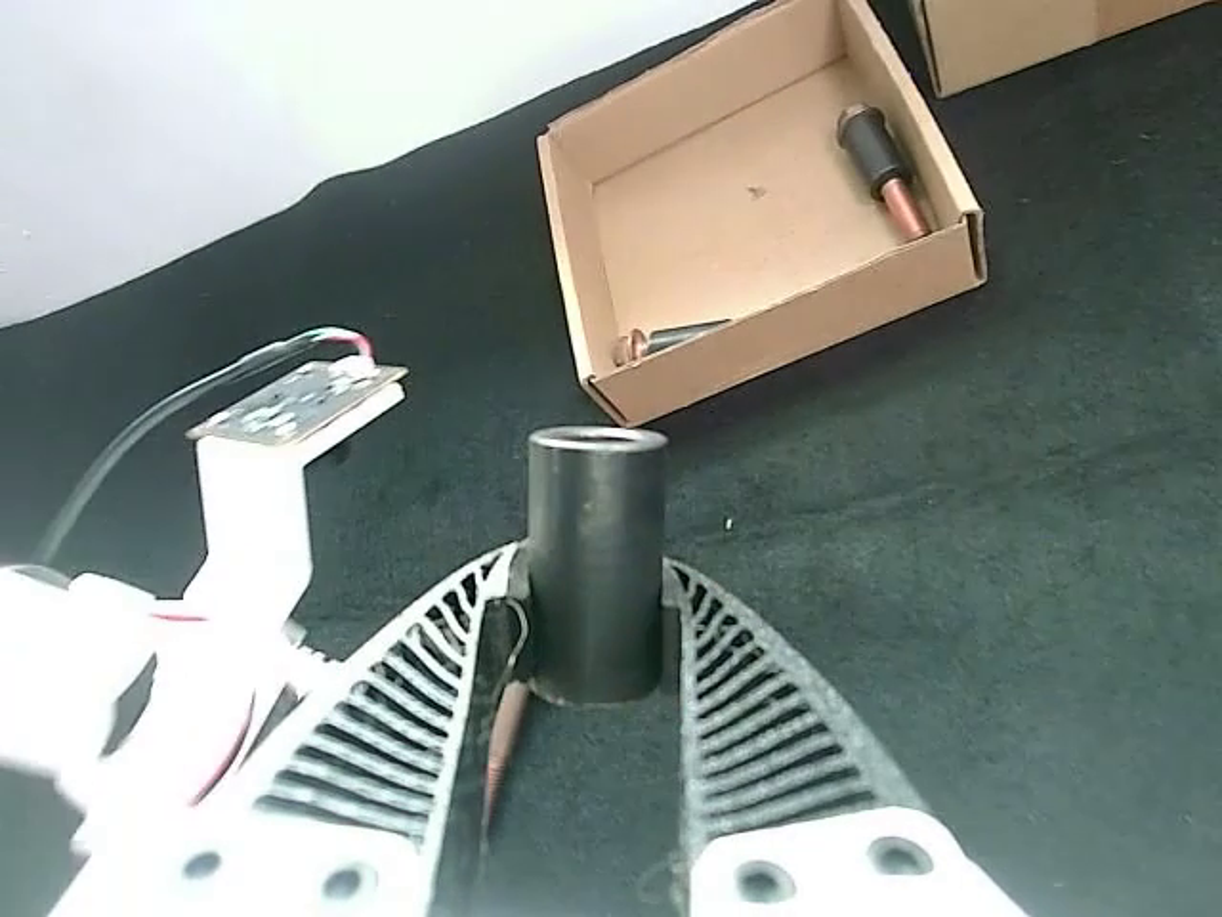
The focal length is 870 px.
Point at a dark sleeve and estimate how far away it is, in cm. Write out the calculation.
Pixel: (598, 497)
Edge pixels: (529, 564), (660, 567)
Size in the image = sqrt((660 - 529)^2 + (567 - 564)^2) = 131 px
Physical size: about 1.9 cm
Distance from the camera = focal length * physical size / size in the image = 870 * 1.9 / 131 = 12.6 cm
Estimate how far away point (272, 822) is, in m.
0.08
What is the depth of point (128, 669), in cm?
19.6
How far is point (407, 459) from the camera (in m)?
0.42
